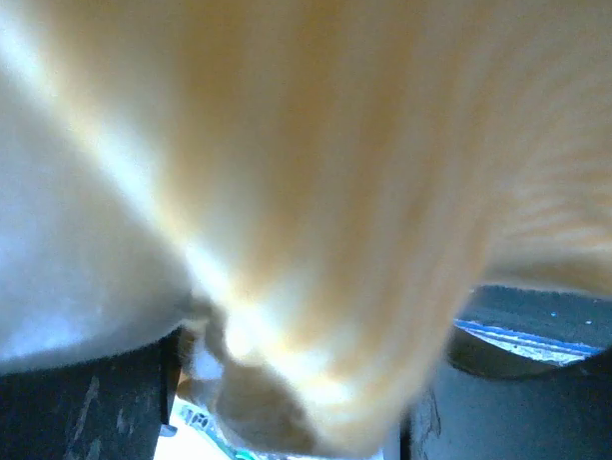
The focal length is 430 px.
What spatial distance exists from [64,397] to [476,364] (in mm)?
65

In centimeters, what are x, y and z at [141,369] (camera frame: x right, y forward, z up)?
(-3.8, 9.9, -3.2)

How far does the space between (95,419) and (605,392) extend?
0.077 meters

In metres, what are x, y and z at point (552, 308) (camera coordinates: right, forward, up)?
(0.129, 0.229, -0.041)

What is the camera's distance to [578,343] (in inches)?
9.40

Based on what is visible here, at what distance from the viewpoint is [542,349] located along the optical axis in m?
0.252

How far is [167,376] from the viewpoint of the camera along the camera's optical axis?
0.390 ft

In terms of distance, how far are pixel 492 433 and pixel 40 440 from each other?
0.062 meters

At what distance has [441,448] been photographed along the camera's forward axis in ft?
0.238

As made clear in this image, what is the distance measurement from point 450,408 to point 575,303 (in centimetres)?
19.0

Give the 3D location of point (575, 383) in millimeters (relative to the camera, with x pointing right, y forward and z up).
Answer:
(26, 42, -15)

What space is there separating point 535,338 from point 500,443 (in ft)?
0.727

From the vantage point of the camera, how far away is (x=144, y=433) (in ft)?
0.330

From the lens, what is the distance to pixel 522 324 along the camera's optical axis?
0.246 meters

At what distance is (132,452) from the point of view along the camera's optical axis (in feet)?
0.305

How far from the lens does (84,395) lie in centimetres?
7.2

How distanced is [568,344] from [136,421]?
235mm

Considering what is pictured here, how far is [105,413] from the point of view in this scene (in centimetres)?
8.0
